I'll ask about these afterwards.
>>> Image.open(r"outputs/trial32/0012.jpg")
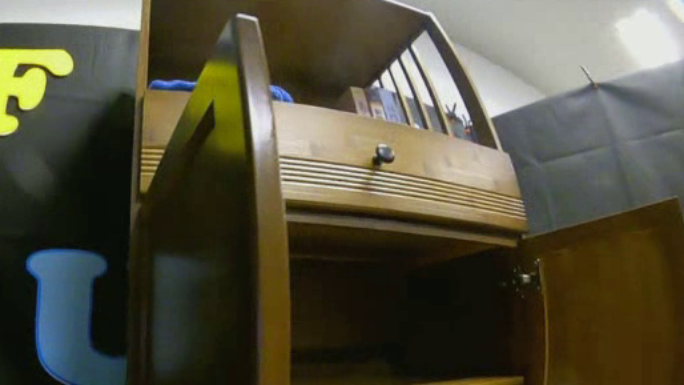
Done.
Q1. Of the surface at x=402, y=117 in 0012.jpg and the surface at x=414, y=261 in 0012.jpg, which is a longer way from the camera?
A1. the surface at x=402, y=117 in 0012.jpg

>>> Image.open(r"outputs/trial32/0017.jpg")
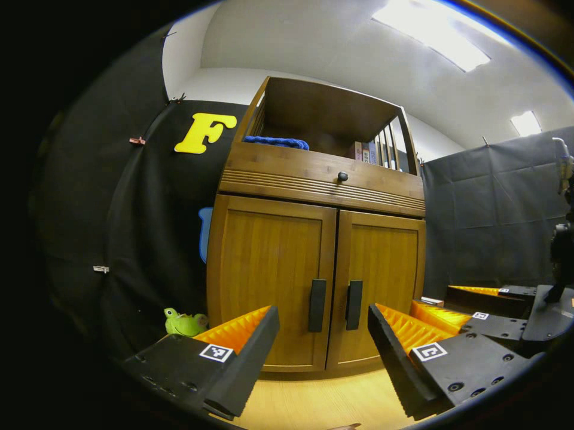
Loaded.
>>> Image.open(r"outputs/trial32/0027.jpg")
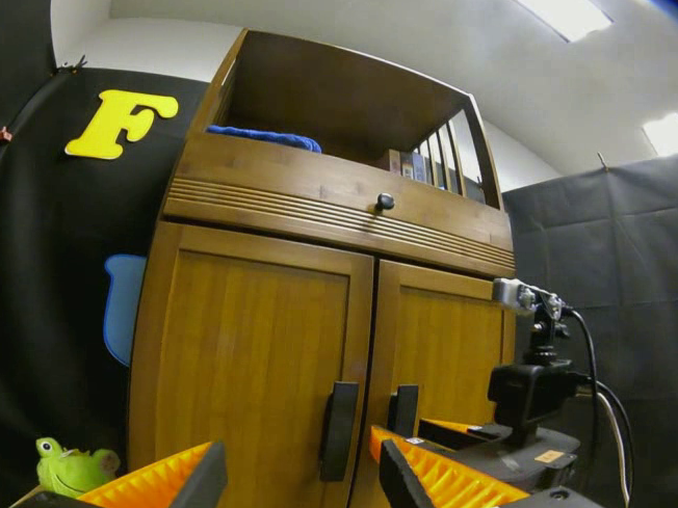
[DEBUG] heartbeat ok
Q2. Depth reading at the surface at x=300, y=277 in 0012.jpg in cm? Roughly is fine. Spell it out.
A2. seventy-four centimetres

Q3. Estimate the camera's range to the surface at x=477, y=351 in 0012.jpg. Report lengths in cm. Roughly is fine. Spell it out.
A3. sixty-five centimetres

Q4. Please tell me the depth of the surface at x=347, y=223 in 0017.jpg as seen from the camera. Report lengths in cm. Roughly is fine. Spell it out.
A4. forty-one centimetres

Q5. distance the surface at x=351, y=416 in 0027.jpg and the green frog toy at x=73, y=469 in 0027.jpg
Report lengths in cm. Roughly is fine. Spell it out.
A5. forty centimetres

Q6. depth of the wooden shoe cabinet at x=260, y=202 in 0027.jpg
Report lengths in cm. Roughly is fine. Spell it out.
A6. thirty-nine centimetres

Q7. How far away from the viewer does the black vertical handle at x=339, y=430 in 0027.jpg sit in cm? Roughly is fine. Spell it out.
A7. thirty-one centimetres

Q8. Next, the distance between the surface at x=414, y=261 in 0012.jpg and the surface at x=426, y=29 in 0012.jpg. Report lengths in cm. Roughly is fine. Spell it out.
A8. fifty-six centimetres

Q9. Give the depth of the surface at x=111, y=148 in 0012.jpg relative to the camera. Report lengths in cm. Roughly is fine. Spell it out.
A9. eighty centimetres

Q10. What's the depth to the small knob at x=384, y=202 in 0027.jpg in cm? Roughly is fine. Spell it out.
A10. forty-four centimetres

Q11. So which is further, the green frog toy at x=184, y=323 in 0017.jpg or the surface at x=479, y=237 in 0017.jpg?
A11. the surface at x=479, y=237 in 0017.jpg

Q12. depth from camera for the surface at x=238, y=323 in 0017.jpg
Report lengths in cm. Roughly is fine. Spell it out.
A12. eleven centimetres

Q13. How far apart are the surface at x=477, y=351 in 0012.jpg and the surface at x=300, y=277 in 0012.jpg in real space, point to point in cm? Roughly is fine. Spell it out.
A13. thirty-five centimetres

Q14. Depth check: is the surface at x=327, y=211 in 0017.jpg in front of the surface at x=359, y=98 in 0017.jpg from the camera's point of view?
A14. yes

